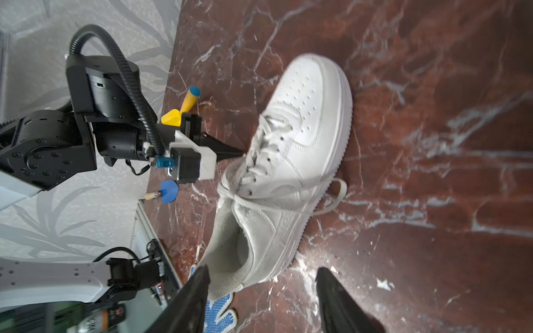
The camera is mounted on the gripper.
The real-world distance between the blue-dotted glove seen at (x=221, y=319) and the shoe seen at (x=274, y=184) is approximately 0.308 m.
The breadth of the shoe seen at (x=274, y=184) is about 0.125 m.
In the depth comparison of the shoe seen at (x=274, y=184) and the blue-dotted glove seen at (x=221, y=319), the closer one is the shoe.
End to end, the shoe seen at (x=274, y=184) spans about 0.259 m.
